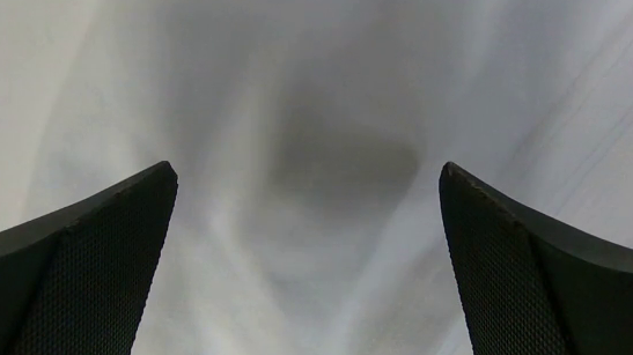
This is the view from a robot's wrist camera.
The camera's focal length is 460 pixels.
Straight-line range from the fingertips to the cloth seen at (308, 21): 5 cm.
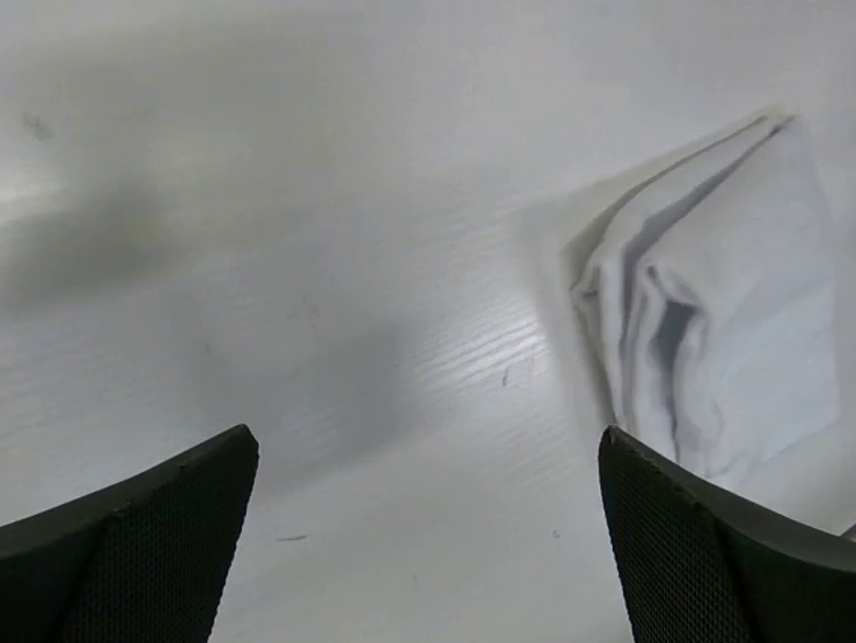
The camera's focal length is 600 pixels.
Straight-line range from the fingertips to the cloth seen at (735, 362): 24 cm.
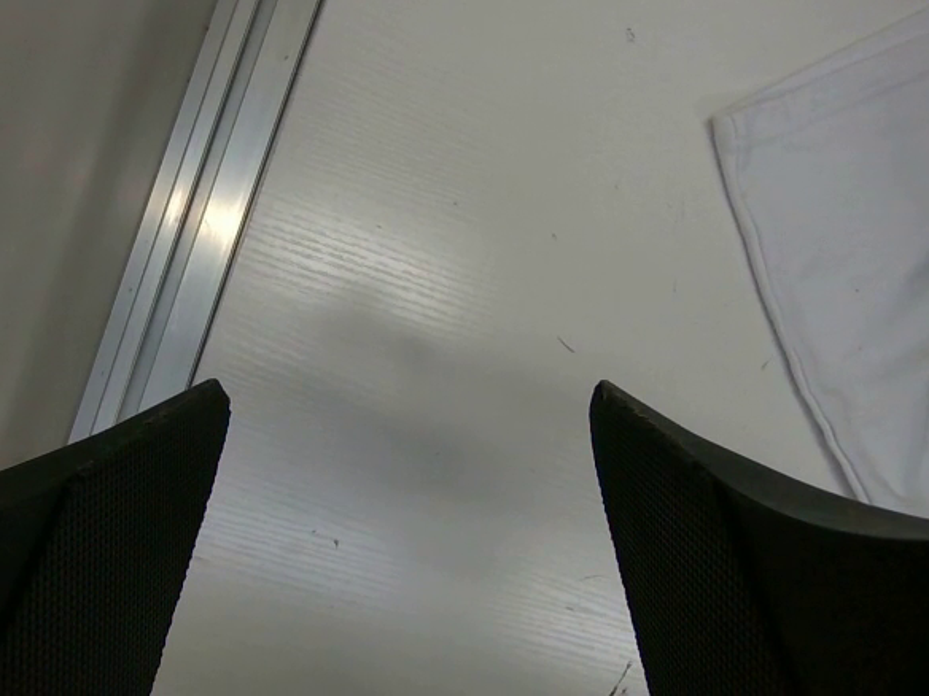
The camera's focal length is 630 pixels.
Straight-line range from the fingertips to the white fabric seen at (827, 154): 32 cm.
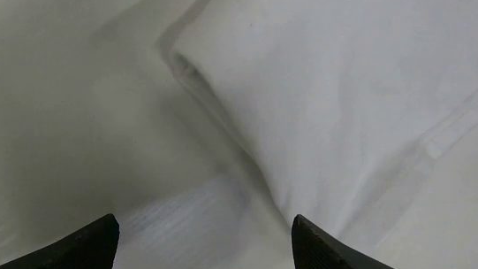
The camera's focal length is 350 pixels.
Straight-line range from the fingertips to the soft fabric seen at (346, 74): 11 cm.
